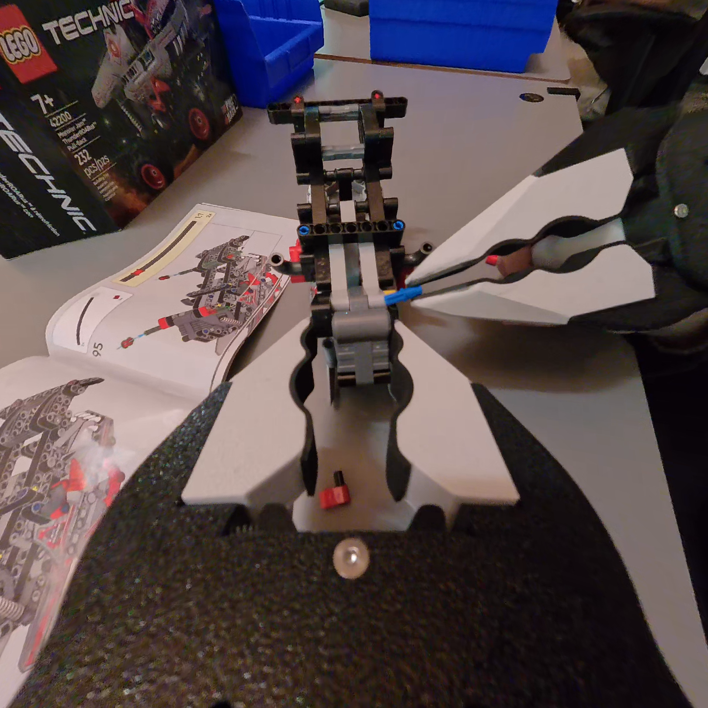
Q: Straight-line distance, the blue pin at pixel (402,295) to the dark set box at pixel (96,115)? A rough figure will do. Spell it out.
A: two hundred ninety-eight millimetres
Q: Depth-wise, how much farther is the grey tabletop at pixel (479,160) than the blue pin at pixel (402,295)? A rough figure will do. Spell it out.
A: two hundred twenty-three millimetres
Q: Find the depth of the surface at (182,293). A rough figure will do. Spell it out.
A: two hundred twenty-two millimetres
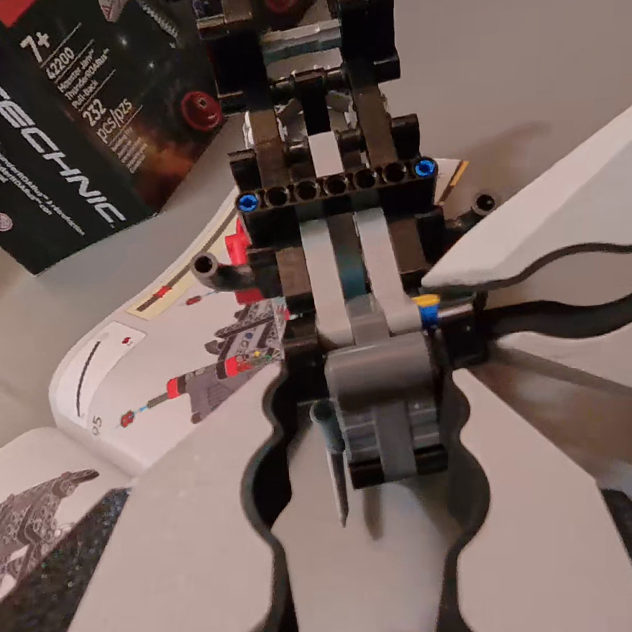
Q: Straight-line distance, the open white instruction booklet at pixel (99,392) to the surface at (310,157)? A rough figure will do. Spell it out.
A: one hundred forty-five millimetres
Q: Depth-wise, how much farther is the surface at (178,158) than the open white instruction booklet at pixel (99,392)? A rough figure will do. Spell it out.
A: one hundred eight millimetres
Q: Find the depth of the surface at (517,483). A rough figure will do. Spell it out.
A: ninety millimetres
